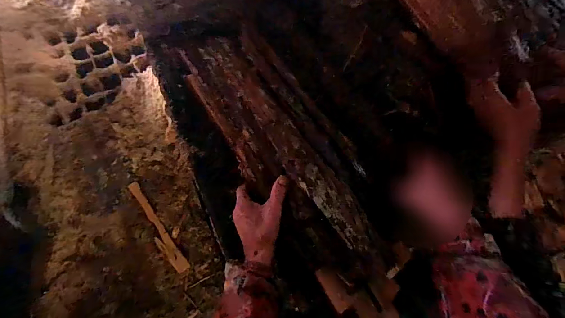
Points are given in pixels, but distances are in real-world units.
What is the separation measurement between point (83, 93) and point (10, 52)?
12.78 inches

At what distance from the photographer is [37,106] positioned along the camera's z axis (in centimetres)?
131.6

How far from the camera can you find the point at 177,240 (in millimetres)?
1278

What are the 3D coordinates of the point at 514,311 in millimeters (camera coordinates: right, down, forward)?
(279, 183, 343)

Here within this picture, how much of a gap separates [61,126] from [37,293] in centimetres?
73.7

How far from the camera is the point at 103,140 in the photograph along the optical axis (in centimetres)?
135.9

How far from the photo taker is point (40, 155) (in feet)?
4.187

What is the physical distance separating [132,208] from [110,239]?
16.6 centimetres

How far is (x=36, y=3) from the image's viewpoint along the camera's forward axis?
1492 millimetres

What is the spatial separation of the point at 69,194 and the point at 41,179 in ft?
0.413

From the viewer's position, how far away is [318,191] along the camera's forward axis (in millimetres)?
454

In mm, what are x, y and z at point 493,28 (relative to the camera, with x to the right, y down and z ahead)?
(388, -240, 527)

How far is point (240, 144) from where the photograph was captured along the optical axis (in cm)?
50.7

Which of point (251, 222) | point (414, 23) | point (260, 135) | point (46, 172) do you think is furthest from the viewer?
point (46, 172)

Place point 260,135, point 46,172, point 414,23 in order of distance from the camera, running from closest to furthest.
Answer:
point 260,135, point 414,23, point 46,172

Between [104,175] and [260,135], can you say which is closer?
[260,135]

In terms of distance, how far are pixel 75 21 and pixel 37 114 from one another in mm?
589

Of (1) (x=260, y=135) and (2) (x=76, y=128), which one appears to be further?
(2) (x=76, y=128)

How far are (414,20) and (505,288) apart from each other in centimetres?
51.8

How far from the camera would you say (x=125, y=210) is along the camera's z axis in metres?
1.272

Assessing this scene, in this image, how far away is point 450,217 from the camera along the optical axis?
1.425 ft

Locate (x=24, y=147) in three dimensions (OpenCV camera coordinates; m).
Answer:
(-1.116, -0.051, 1.235)

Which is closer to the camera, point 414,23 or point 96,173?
point 414,23
